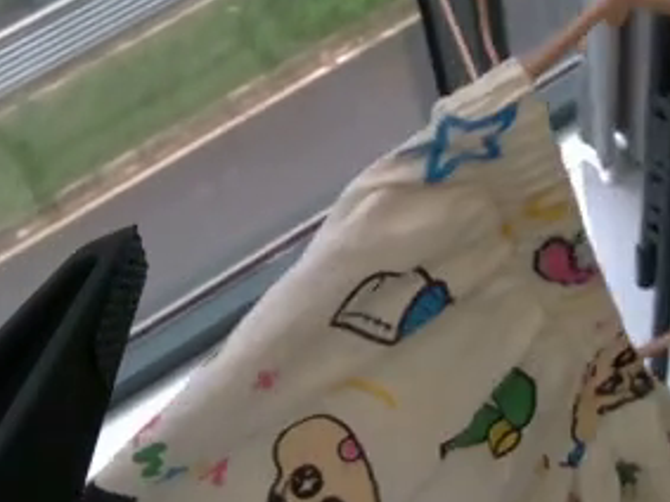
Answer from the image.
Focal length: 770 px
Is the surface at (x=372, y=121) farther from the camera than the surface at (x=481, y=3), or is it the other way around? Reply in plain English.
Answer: From the camera's viewpoint, the farther of the surface at (x=372, y=121) and the surface at (x=481, y=3) is the surface at (x=372, y=121).
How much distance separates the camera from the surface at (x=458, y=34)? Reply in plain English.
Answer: Along the camera's viewing axis, the surface at (x=458, y=34) is 139 centimetres out.
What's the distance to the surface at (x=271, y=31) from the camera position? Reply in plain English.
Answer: The surface at (x=271, y=31) is at a depth of 136 centimetres.
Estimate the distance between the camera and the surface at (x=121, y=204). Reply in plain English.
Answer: Looking through the camera, the surface at (x=121, y=204) is about 142 centimetres away.
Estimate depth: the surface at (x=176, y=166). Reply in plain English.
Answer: The surface at (x=176, y=166) sits 143 centimetres from the camera.
